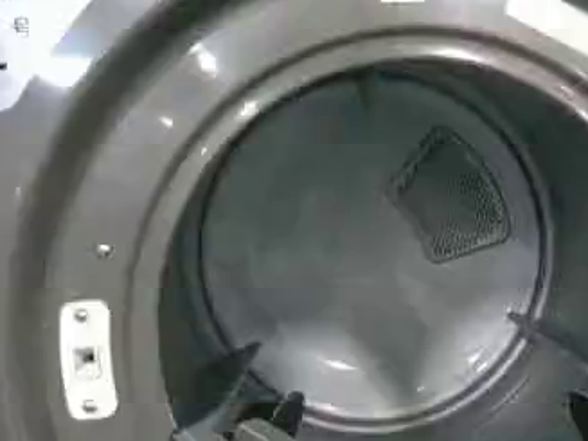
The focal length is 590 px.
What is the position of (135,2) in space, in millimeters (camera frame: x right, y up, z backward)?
(-50, 71, -203)

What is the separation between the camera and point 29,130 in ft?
0.680

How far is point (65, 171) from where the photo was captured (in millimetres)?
210

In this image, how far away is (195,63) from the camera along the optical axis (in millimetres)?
208

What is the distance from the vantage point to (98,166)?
20.9cm

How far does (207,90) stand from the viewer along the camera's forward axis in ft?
0.679

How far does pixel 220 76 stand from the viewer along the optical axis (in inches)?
8.14

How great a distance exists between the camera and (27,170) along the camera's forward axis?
20.7cm

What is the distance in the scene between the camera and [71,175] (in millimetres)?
210
